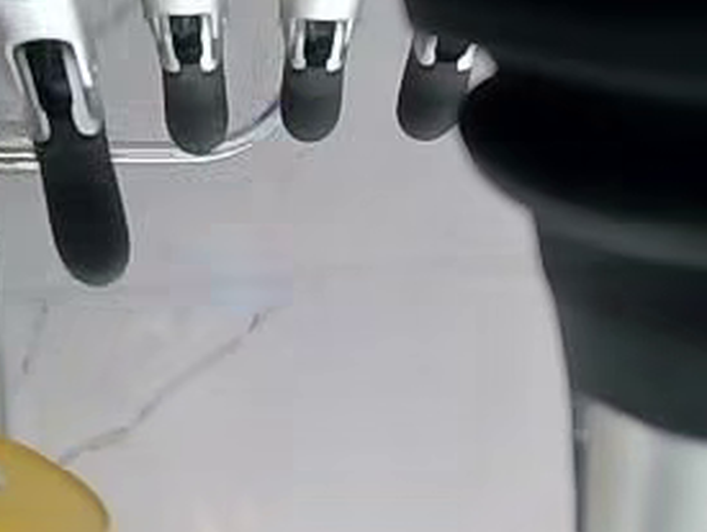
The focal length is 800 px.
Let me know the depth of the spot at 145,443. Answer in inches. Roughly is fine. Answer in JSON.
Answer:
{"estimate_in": 33}
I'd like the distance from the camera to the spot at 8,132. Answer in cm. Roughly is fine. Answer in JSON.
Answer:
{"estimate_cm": 66}
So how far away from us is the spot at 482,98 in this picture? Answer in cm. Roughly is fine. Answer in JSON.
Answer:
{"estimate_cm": 7}
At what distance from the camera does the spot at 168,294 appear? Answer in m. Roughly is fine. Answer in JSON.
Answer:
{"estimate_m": 0.85}
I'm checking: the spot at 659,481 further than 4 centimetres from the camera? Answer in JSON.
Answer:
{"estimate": true}
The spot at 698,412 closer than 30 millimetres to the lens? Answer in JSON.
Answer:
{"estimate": false}
